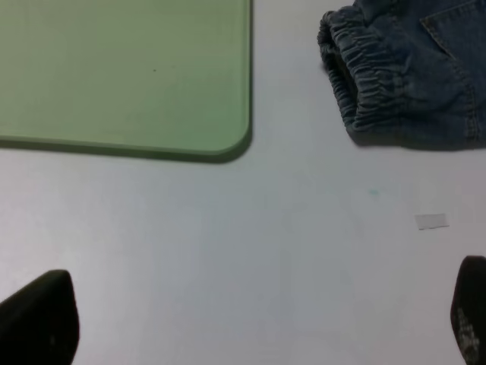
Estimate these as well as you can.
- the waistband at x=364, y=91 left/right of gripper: Right.
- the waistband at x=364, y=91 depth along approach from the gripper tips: 281 millimetres.
